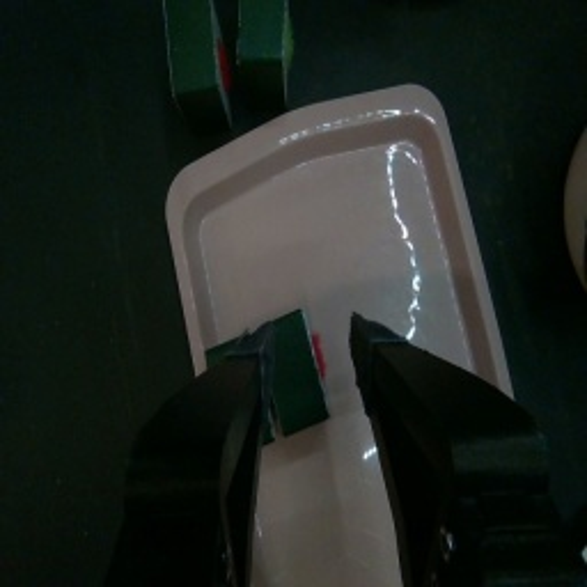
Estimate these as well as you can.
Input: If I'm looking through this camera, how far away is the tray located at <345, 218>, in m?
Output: 0.188 m
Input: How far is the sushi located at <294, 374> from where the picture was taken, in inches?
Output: 6.2 in
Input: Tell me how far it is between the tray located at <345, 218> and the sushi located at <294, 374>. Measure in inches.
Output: 2.7 in
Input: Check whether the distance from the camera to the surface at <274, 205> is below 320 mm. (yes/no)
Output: Yes
